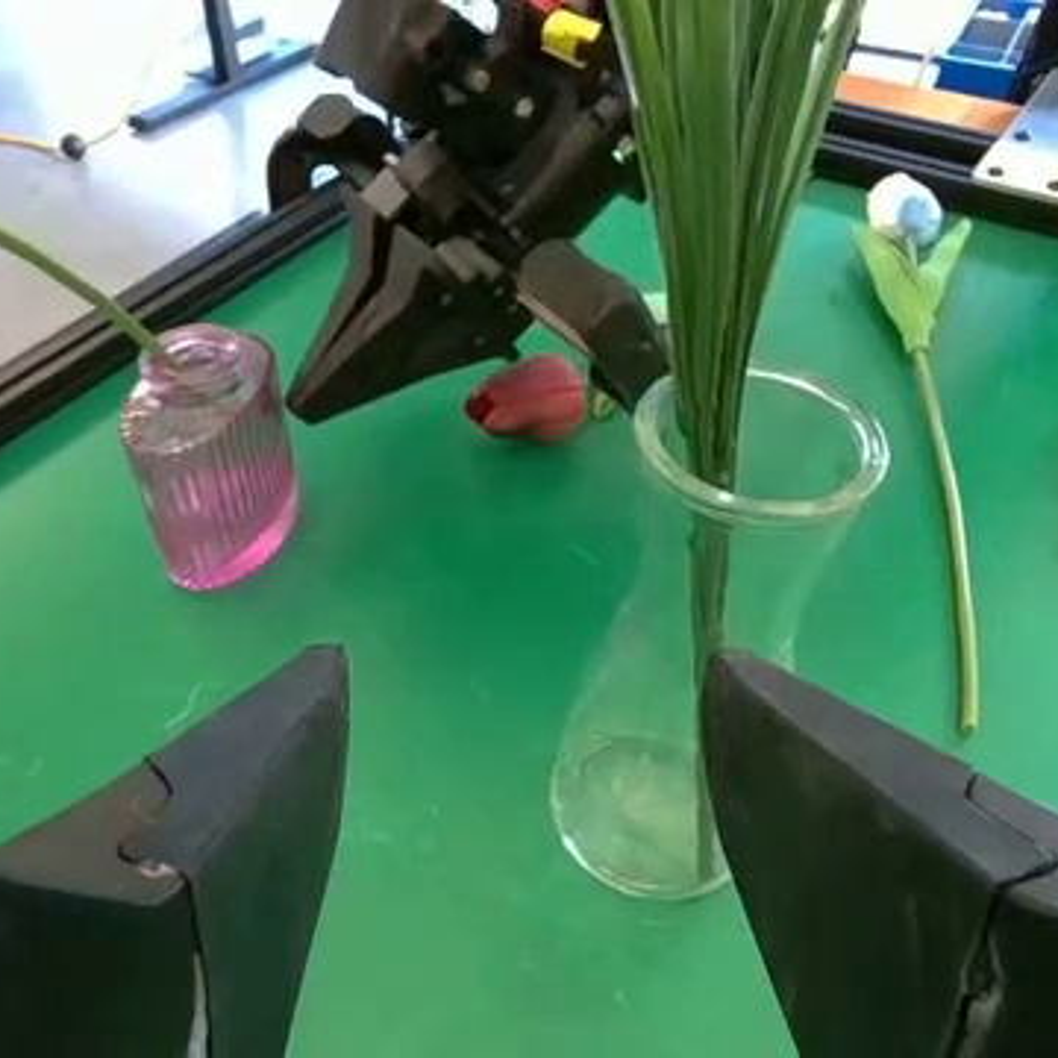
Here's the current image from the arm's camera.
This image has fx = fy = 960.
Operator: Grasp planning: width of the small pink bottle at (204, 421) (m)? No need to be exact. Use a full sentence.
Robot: The real width of the small pink bottle at (204, 421) is roughly 0.05 m.
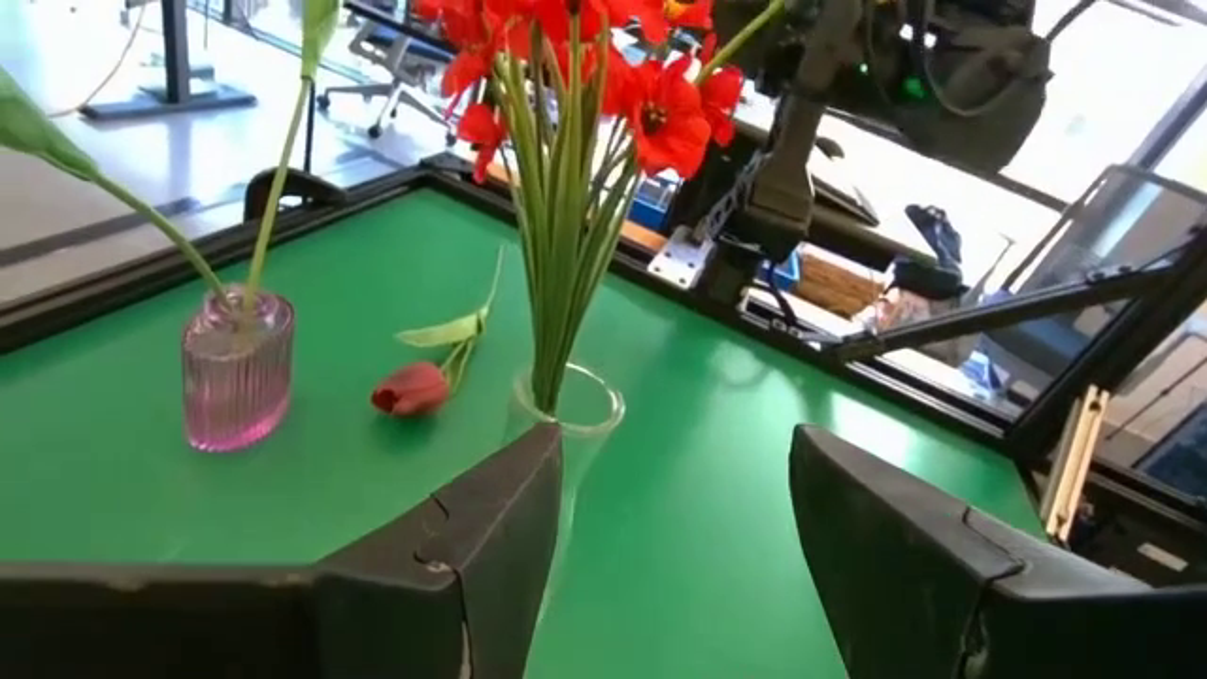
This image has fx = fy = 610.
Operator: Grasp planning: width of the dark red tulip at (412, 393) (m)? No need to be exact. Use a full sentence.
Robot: The real width of the dark red tulip at (412, 393) is roughly 0.04 m.
